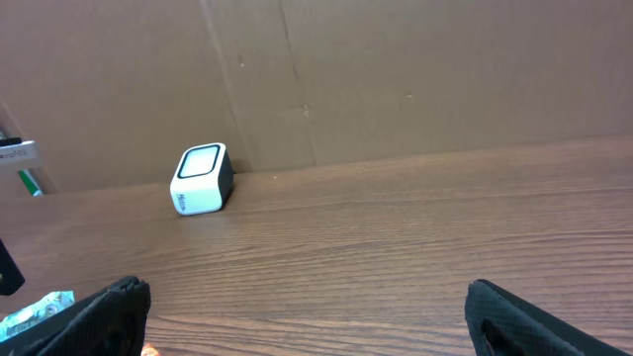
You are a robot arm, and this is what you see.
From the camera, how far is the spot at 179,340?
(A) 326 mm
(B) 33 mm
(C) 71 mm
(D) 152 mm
A
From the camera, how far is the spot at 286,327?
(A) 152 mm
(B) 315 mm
B
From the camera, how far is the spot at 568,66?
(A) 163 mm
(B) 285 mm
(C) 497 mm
C
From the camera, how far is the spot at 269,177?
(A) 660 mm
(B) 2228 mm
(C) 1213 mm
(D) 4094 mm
A
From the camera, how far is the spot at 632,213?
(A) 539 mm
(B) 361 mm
B
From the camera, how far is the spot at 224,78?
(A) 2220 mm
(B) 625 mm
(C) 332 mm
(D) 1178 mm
B
